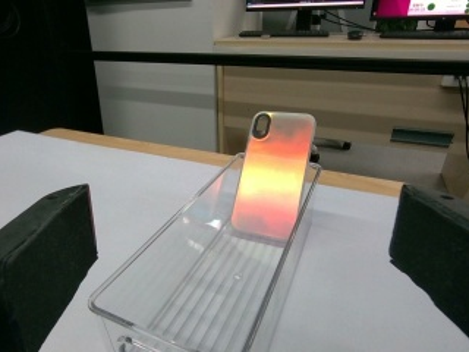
the case aperture needed: 73 mm.
the case length estimate: 142 mm.
the tray vs the desk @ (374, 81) farther: The desk.
